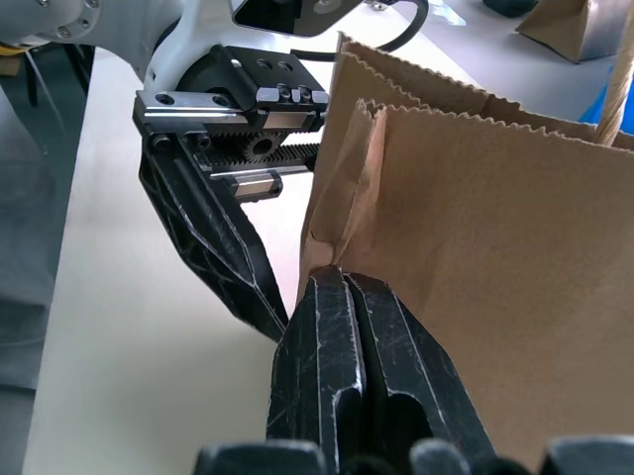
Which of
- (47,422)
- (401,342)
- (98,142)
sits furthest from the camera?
(98,142)

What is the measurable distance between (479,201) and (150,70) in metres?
0.144

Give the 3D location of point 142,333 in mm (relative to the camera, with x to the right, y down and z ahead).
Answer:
(-85, 48, 195)

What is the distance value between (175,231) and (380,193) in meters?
0.065

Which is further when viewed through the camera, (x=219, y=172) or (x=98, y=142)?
(x=98, y=142)

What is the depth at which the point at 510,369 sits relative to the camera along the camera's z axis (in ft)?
0.330

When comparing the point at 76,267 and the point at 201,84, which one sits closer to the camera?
the point at 201,84

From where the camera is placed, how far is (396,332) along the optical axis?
6.5 centimetres

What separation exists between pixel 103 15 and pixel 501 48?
1.484 ft

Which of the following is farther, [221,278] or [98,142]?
[98,142]

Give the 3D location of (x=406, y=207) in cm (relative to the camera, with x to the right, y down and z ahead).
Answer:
(2.2, -0.7, 9.2)

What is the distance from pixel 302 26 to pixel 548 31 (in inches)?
17.28

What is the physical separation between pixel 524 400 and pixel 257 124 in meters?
0.119

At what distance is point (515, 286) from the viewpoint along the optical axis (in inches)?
3.54

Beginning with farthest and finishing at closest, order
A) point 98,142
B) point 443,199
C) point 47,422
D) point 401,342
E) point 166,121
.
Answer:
point 98,142, point 47,422, point 166,121, point 443,199, point 401,342

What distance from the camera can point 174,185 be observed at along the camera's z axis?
0.118 metres

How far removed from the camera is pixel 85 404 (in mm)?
171

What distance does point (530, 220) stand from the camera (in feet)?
0.272

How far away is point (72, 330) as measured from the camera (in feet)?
0.640

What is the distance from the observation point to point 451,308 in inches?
3.88

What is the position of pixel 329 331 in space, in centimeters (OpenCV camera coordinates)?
(0.3, 1.5, 6.4)

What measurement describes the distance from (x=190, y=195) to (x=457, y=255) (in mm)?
77

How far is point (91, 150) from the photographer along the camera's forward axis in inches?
11.34
